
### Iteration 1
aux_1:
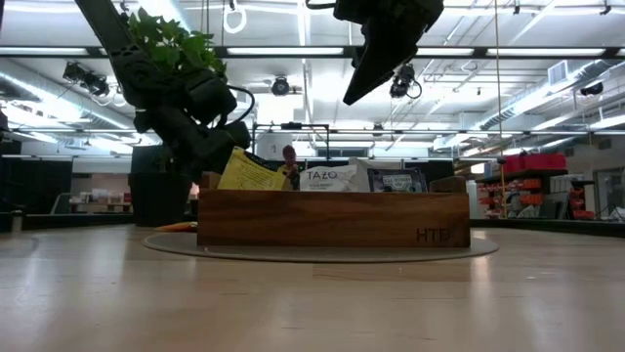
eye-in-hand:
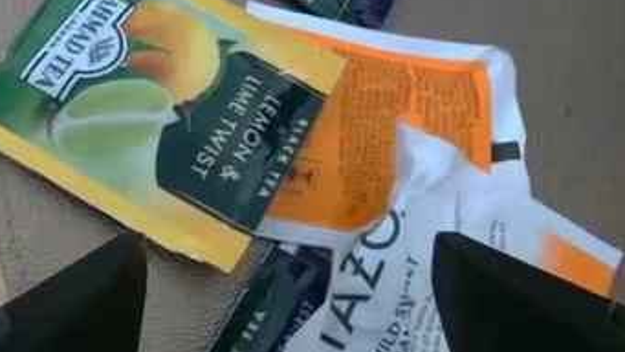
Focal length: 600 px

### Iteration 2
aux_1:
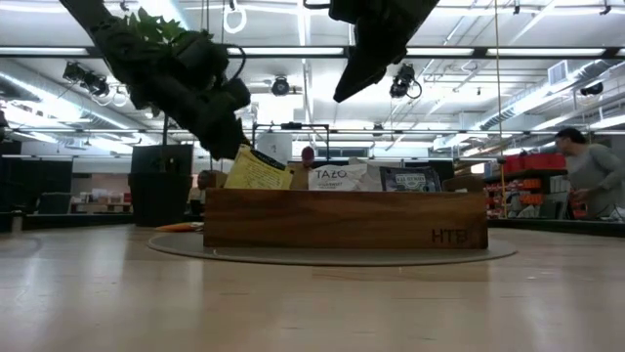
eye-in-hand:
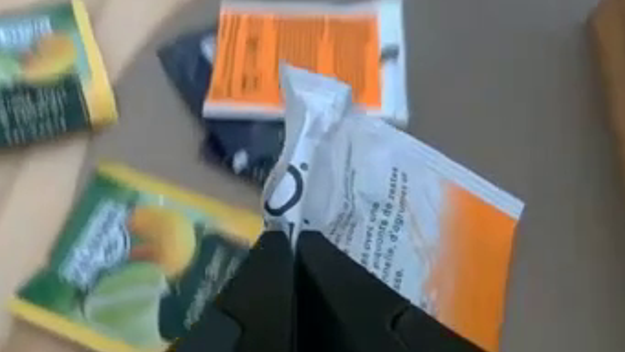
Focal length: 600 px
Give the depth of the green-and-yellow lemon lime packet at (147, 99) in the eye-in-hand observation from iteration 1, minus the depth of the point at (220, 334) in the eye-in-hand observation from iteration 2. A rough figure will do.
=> 73 mm.

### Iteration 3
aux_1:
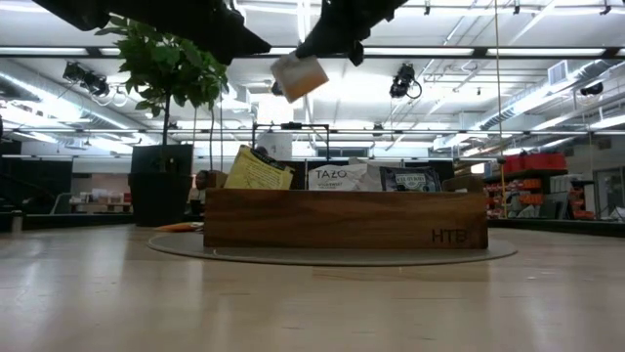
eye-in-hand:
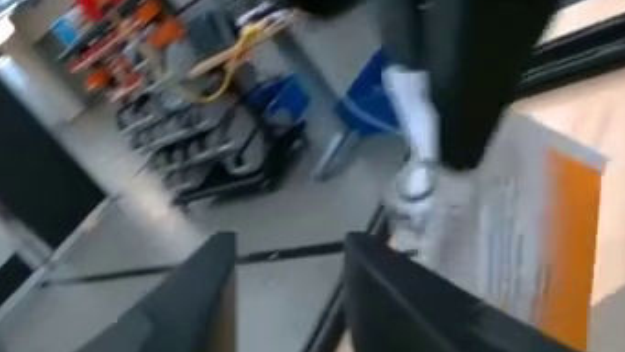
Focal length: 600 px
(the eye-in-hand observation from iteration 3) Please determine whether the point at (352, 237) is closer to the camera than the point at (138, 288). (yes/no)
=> Yes.
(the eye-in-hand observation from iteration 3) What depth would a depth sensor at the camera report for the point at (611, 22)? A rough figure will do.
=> Around 626 mm.
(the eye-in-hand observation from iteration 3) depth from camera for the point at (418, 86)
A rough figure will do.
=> Around 144 mm.
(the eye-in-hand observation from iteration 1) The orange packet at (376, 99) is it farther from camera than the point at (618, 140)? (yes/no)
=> No.
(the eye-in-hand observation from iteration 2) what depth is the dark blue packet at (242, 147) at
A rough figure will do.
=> Around 234 mm.
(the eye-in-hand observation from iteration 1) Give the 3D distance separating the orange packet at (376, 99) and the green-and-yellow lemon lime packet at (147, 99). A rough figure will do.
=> Around 63 mm.
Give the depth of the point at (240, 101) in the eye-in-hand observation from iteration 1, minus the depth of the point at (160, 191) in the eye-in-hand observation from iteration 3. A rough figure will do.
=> -4258 mm.
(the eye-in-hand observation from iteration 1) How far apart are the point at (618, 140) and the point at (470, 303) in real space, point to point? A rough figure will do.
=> Around 129 mm.
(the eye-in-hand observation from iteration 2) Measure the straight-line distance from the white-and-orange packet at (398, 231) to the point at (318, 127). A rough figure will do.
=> Around 29 mm.
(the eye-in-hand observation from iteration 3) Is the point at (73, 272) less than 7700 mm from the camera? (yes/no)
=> Yes.
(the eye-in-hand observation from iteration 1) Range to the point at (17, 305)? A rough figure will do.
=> Around 72 mm.
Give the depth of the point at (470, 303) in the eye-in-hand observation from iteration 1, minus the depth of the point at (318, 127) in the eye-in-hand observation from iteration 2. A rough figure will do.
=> -22 mm.
